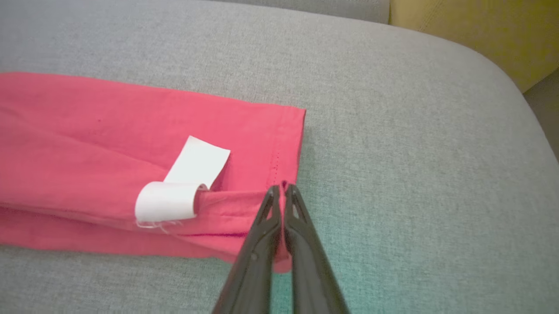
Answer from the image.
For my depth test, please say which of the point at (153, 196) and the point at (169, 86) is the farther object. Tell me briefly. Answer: My answer is the point at (169, 86).
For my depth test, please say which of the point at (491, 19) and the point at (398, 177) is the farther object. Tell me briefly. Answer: My answer is the point at (491, 19).
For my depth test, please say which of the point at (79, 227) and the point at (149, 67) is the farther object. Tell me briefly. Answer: My answer is the point at (149, 67).
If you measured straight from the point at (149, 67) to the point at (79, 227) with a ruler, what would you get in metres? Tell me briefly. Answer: It's about 0.135 m.
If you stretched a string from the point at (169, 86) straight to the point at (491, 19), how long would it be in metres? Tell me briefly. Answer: roughly 0.445 m
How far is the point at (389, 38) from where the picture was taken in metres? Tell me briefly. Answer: Its depth is about 0.243 m.
